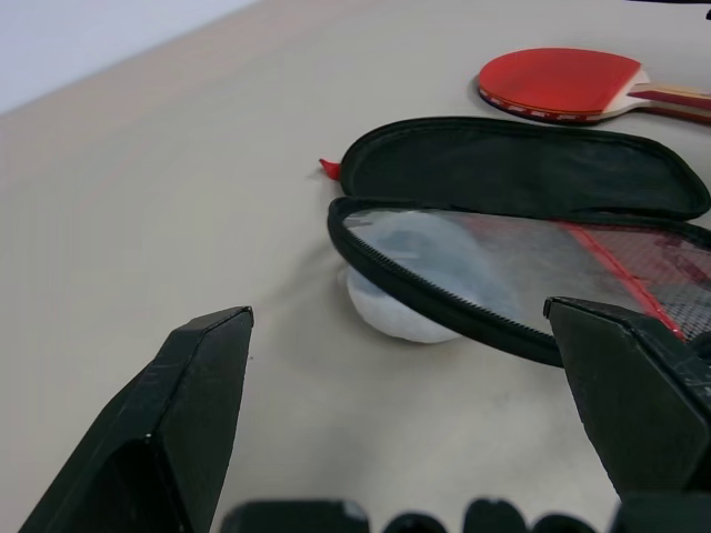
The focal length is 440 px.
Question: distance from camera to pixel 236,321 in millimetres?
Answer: 93mm

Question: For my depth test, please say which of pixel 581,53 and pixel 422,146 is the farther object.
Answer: pixel 581,53

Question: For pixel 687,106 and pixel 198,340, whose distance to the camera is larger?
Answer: pixel 687,106

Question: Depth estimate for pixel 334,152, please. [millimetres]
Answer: 352mm

